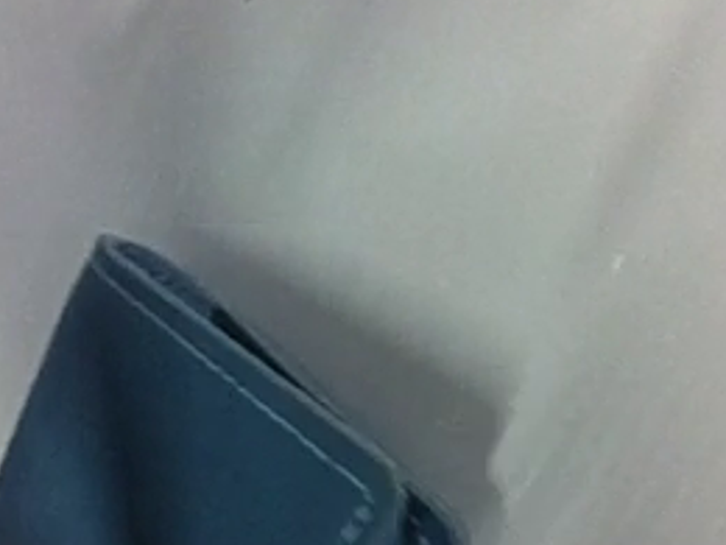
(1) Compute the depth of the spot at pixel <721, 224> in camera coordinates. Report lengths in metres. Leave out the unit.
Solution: 0.109
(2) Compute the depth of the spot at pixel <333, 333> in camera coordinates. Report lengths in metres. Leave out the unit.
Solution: 0.137
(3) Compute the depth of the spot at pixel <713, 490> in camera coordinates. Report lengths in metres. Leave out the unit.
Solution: 0.104
